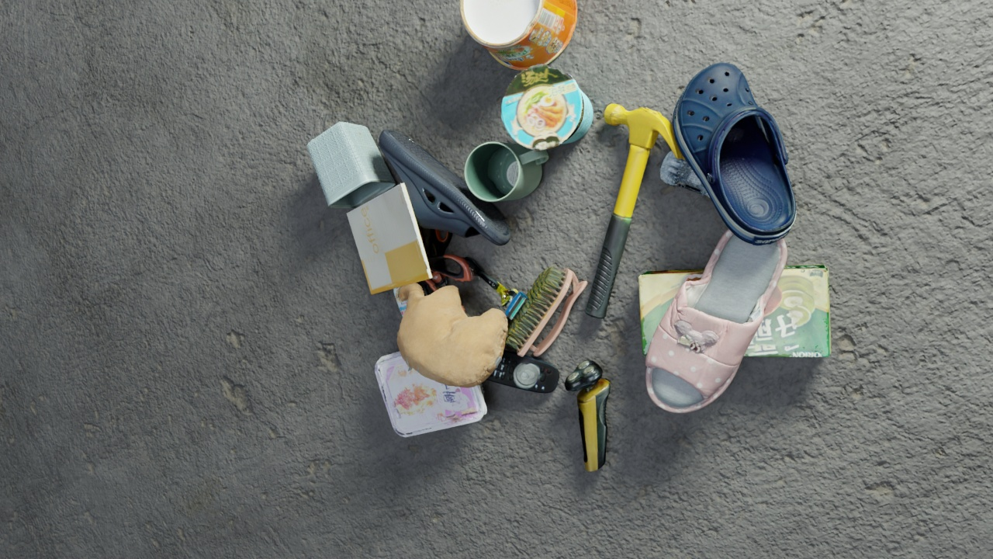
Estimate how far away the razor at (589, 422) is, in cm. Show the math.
Edge pixels: (578, 364), (604, 464)
True size parallel to the image plane ≈ 15.4 cm
Size in pixels = √((604 − 578)² + (464 − 364)²) = 103 px
Focal length ≈ 710 px
Distance = focal length × true size / size in pixels = 710 × 15.4 / 103 = 106.2 cm
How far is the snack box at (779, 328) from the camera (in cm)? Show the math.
Edge pixels: (639, 318), (830, 310)
True size parallel to the image plane ≈ 25.4 cm
Size in pixels = √((830 − 639)² + (318 − 310)²) = 191 px
Distance = focal length × true size / size in pixels = 710 × 25.4 / 191 = 94.4 cm
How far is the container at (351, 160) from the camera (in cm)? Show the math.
Edge pixels: (328, 128), (365, 202)
True size parallel to the image plane ≈ 13.2 cm
Size in pixels = √((365 − 328)² + (202 − 128)²) = 83 px
Distance = focal length × true size / size in pixels = 710 × 13.2 / 83 = 112.9 cm
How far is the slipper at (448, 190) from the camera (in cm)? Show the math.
Edge pixels: (378, 138), (509, 241)
True size parallel to the image plane ≈ 25.0 cm
Size in pixels = √((509 − 378)² + (241 − 138)²) = 167 px
Distance = focal length × true size / size in pixels = 710 × 25.0 / 167 = 106.3 cm
